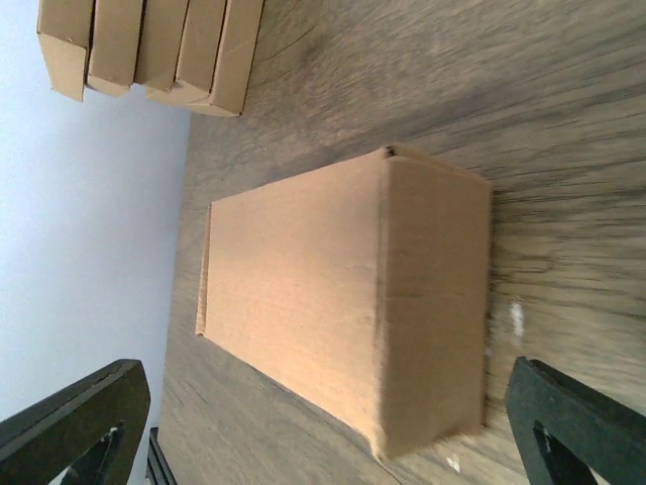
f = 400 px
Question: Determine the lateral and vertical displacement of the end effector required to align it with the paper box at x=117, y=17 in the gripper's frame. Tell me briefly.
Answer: Shift 16.6 cm left and 10.2 cm up.

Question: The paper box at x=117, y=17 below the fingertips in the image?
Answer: No.

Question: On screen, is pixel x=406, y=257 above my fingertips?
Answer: Yes.

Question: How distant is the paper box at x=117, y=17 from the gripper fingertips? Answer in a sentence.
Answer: From the fingertips, the distance to the paper box at x=117, y=17 comes to 34.0 cm.

